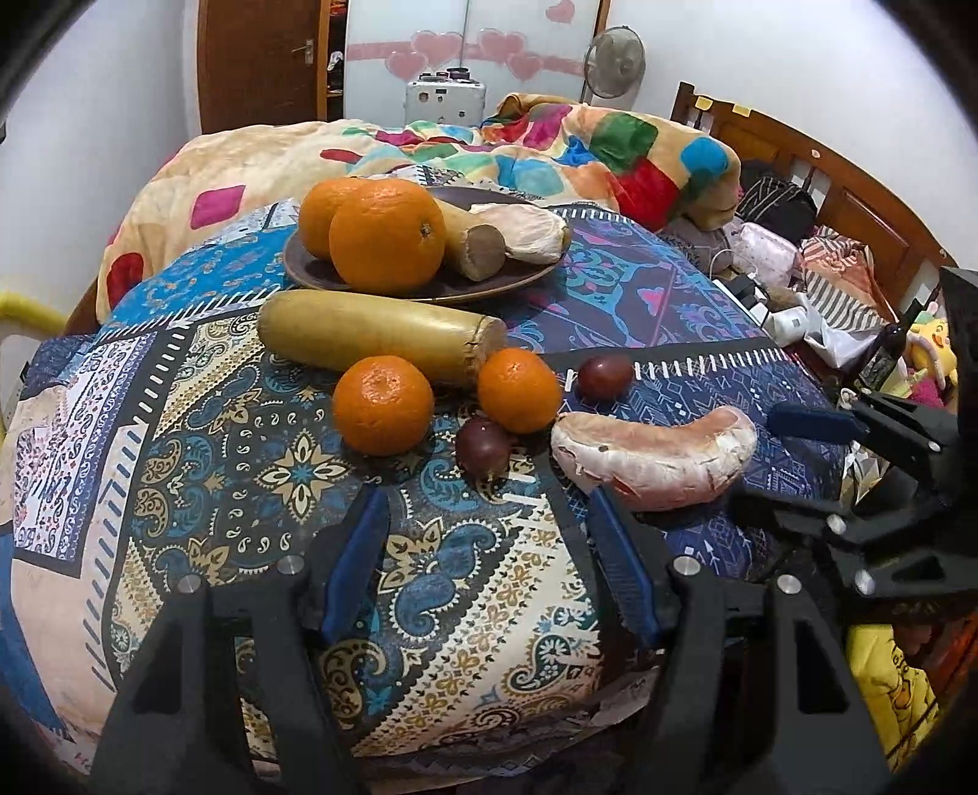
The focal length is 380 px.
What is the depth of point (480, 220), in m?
0.196
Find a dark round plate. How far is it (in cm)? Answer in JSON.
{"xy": [307, 266], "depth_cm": 20.7}
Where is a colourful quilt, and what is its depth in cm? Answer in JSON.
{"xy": [650, 169], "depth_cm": 56.2}
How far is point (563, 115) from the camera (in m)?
0.711
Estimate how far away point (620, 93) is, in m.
1.353
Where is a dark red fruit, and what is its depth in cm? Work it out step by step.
Location: (606, 377)
Edges: (603, 355), (607, 401)
Span in the image = √((607 − 603)² + (401 − 355)²) = 46 px
Physical span ≈ 2.0 cm
Distance from the camera = focal length × physical span / span in the image = 380 × 2.0 / 46 = 16.5 cm
